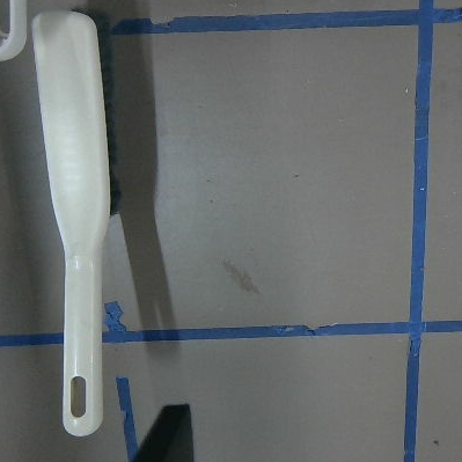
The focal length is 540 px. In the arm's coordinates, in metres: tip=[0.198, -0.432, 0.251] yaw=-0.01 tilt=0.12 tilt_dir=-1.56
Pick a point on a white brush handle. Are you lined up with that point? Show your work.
White brush handle: at (66, 37)
Spot straight below the gripper: (326, 218)
Offset right in the picture ≈ -0.155 m
Offset up in the picture ≈ 0.131 m
Picture right, in the arm's axes = (cos(yaw), sin(yaw)) = (cos(-0.01), sin(-0.01)) = (1.000, -0.010)
Picture up, in the arm's axes = (-sin(yaw), cos(yaw)) = (0.010, 1.000)
Move = offset right × picture right + offset up × picture up = -0.155 × (1.000, -0.010) + 0.131 × (0.010, 1.000) = (-0.154, 0.133) m
Target = tip + move = (0.198, -0.432) + (-0.154, 0.133) = (0.044, -0.299) m
Length of the move = √((-0.154)² + 0.133²) = 0.203 m
Lined up (within 0.02 m)? 0.203 ≥ 0.02, so no
